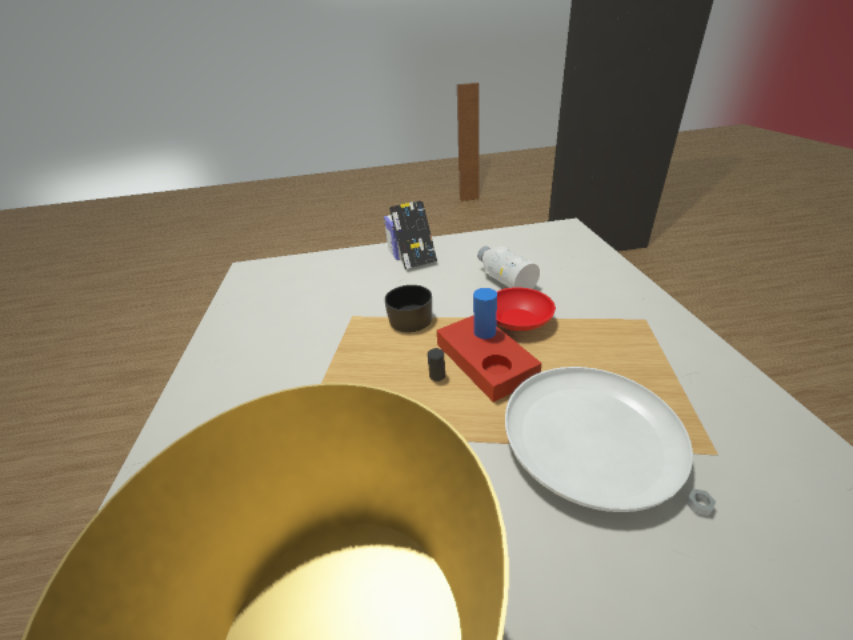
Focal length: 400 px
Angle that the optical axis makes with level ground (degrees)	36
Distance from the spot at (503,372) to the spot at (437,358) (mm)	88
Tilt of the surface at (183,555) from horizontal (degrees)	81
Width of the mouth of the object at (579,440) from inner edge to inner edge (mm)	180
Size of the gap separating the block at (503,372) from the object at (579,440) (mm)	9
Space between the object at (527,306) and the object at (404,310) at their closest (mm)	81
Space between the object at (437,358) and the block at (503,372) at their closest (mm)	22
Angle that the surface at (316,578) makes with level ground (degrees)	0
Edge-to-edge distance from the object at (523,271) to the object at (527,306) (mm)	12
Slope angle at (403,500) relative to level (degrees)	81
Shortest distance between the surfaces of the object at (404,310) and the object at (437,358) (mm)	92
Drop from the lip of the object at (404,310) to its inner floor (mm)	37
